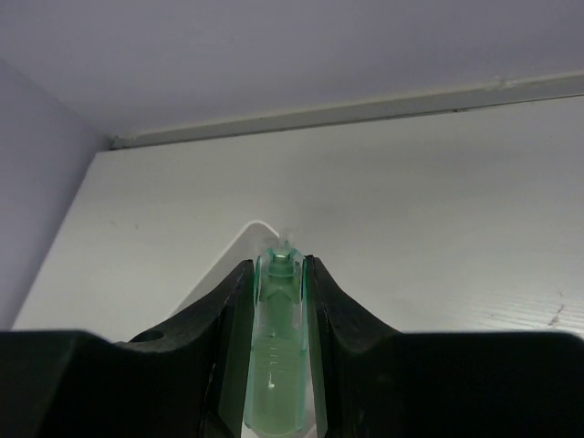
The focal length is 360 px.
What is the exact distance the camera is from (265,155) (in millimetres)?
439

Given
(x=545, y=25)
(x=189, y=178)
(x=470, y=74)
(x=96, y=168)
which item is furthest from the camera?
(x=96, y=168)

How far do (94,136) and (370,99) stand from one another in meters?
0.495

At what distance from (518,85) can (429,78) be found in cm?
8.5

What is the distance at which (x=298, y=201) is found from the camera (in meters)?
0.387

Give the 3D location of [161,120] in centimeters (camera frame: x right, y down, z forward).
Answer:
(-20.8, -15.9, 56.8)

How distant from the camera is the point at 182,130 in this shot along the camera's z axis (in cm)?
56.2

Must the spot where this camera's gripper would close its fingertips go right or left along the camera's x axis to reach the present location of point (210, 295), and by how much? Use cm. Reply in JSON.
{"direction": "left", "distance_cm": 1.9}

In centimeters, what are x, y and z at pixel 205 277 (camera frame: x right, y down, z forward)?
(-5.4, 3.5, 22.2)

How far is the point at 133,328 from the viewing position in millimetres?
410

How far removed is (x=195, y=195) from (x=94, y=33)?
22.5 cm

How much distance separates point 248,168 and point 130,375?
1.343ft

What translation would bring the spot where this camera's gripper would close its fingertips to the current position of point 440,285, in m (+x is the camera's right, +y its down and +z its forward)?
(0.122, 0.032, 0.138)

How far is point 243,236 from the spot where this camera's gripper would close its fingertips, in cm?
8.0

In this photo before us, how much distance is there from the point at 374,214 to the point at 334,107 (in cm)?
17.3

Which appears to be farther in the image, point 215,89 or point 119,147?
point 119,147

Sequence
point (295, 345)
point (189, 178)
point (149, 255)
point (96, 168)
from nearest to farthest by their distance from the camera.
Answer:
point (295, 345) < point (149, 255) < point (189, 178) < point (96, 168)

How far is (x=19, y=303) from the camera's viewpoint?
0.539 metres

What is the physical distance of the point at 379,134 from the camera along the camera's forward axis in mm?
379

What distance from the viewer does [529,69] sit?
34.3 cm

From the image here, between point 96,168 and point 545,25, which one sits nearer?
point 545,25

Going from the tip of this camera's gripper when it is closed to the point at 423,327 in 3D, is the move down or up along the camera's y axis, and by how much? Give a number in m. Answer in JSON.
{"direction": "down", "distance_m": 0.063}

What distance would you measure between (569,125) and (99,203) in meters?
0.591

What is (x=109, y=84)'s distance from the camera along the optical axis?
0.512m

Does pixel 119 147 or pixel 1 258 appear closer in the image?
pixel 1 258

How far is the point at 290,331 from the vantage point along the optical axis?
0.473 feet

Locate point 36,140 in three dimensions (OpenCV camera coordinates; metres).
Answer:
(-0.401, -0.126, 0.556)
